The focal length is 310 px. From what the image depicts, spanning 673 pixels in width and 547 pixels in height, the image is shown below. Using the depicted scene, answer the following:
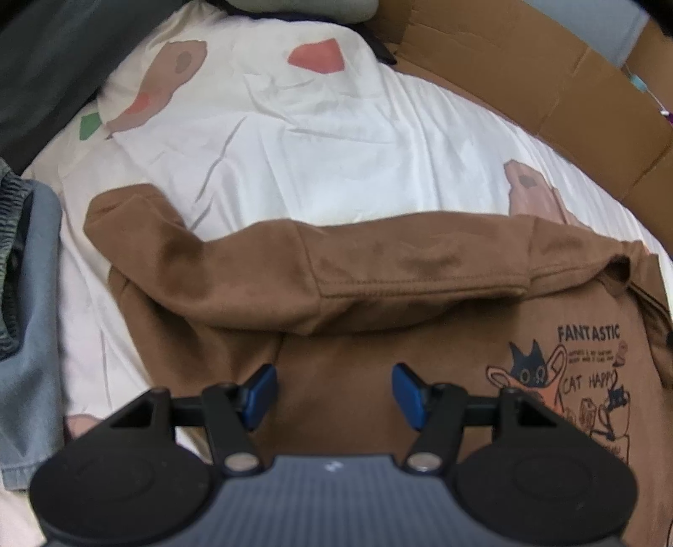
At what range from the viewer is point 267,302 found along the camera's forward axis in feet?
0.531

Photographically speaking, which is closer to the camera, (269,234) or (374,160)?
(269,234)

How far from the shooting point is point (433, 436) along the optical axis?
67 millimetres

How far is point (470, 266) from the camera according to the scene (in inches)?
6.83

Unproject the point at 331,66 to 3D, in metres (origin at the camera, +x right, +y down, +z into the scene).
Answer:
(-0.004, -0.253, 0.288)

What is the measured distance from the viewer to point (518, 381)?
0.640ft

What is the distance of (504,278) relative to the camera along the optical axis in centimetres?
16.9

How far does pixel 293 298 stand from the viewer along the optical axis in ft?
0.535

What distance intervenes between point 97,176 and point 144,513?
0.278 meters

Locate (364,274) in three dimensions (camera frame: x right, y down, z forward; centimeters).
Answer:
(1.6, -0.9, 17.0)

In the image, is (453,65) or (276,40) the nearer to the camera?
(276,40)

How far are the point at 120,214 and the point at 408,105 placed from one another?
31.1 cm

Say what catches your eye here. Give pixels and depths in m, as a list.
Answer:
- brown sweatshirt [378, 337]: 0.191 m
- white bedsheet [294, 139]: 0.261 m
- flattened cardboard box [547, 72]: 0.320 m

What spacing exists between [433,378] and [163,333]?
0.164m

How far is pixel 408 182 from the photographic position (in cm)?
26.4

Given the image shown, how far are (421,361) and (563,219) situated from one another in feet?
0.877

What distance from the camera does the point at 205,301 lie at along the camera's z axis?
160 mm

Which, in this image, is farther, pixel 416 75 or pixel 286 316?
pixel 416 75
